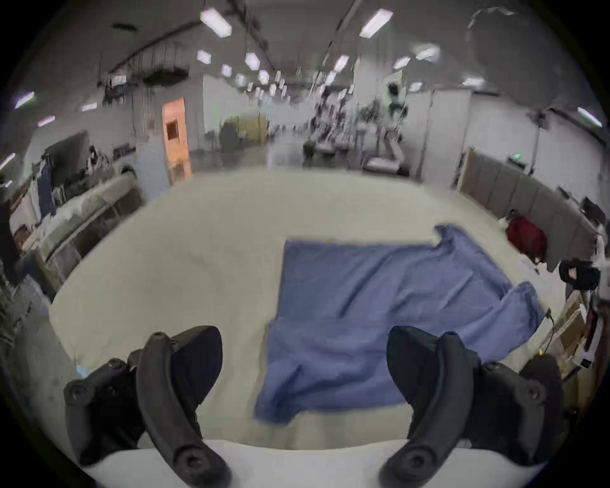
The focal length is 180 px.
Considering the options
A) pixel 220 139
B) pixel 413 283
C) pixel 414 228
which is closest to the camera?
pixel 413 283

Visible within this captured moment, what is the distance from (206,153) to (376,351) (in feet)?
23.36

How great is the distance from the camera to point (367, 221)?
1.792 ft

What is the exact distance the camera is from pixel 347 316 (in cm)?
27.4

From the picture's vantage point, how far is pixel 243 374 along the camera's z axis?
195mm

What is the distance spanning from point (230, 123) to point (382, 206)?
22.448 feet

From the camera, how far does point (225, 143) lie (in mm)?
5567

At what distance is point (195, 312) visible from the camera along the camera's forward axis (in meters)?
0.27

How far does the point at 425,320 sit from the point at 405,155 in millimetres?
4214

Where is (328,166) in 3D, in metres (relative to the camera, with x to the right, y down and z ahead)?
(0.436, -1.503, 3.250)

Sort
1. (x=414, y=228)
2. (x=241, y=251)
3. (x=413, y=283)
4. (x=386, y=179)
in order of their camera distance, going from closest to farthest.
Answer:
(x=413, y=283)
(x=241, y=251)
(x=414, y=228)
(x=386, y=179)

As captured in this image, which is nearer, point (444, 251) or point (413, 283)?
point (413, 283)

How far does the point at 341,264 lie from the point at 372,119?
94.32 inches

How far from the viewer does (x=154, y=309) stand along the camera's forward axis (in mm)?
256

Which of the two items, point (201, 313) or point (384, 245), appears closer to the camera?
point (201, 313)

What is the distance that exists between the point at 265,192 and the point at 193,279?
0.50m

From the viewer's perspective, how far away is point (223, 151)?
5.39 meters

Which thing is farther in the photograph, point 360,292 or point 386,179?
point 386,179

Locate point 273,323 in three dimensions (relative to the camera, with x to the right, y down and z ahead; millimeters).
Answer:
(-51, 124, 264)

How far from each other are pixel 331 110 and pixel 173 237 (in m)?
3.78

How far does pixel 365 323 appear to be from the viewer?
0.863 ft

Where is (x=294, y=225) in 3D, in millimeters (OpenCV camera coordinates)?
(-32, -55, 511)

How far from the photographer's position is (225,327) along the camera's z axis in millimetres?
252
